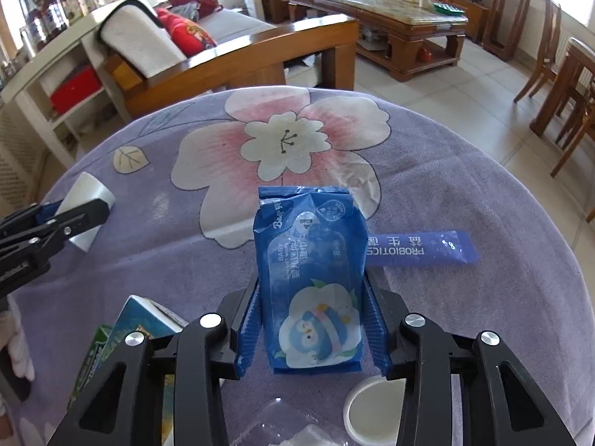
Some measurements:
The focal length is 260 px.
### If a pan meant to centre the purple flowered cloth seen at (x=183, y=172) went the wrong way, which edge of the view would the purple flowered cloth seen at (x=183, y=172) drift toward, right or left?
left

### If a pan meant to centre the purple flowered cloth seen at (x=183, y=172) went the wrong way, which edge of the view would the purple flowered cloth seen at (x=183, y=172) drift toward, left or right?
left

